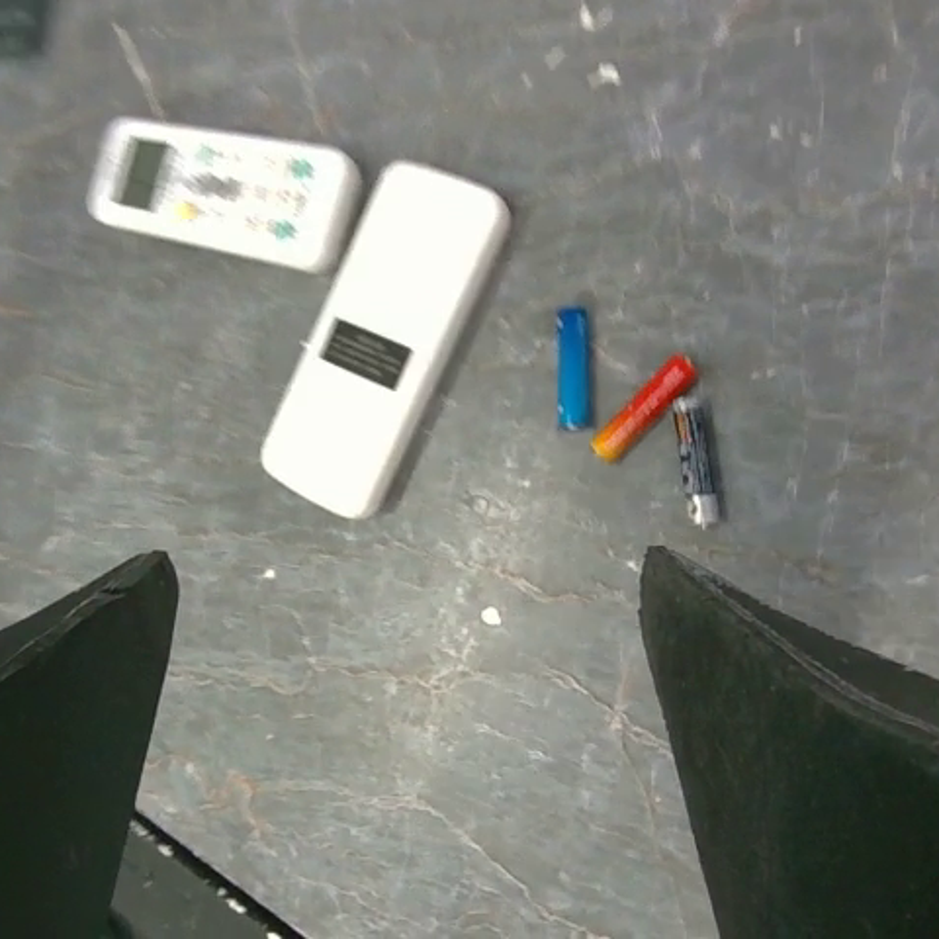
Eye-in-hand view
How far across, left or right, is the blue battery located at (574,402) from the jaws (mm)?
58 millimeters right, approximately.
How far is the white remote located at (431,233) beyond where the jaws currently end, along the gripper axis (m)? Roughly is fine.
The white remote located at (431,233) is 0.19 meters ahead.
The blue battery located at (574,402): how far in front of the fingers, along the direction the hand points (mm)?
Something like 125 millimeters.
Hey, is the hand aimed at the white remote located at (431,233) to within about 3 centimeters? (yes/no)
no
